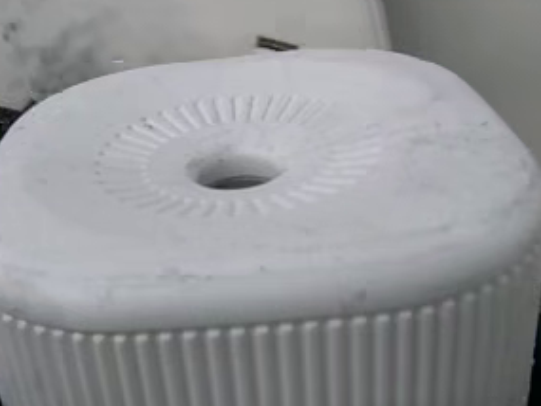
What's the camera depth reading for the spot at pixel (422,363)? about 0.063 m
In three-dimensional space, how far apart are the spot at pixel (18,93) and the mosquito repellent heater at (245,327)? about 0.111 m
Which is farther away in this picture, the spot at pixel (40,158) or the mosquito repellent heater at (245,327)? the spot at pixel (40,158)
Estimate the true distance between the spot at pixel (422,363) and the spot at pixel (437,166). about 0.019 m
how far is it the spot at pixel (4,209) to the spot at pixel (40,158) about 0.014 m
depth from camera for the spot at pixel (18,93) about 0.152 m
